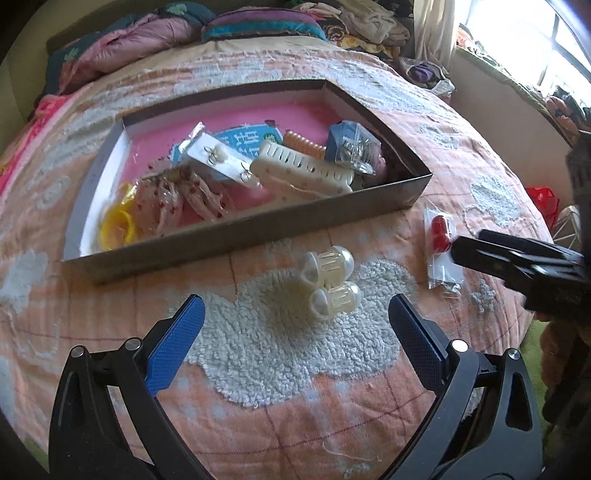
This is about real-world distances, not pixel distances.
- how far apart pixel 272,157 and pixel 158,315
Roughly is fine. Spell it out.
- One hundred thirty-three millimetres.
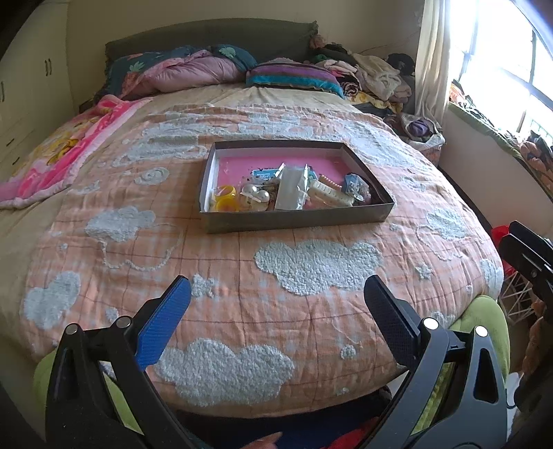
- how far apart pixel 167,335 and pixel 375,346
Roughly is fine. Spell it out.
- Two hundred thirty-seven millimetres.
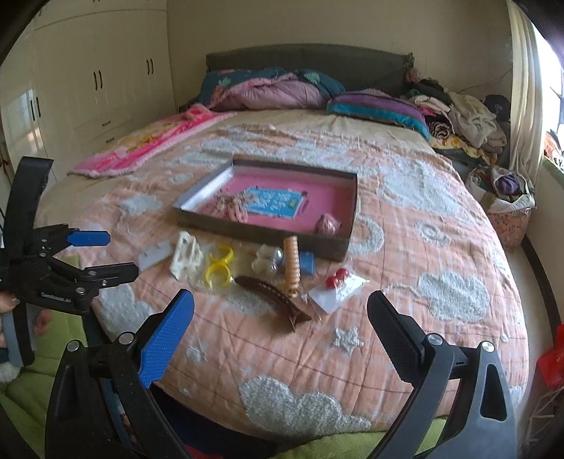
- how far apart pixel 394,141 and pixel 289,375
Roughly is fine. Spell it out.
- Nine hundred thirty-nine millimetres.
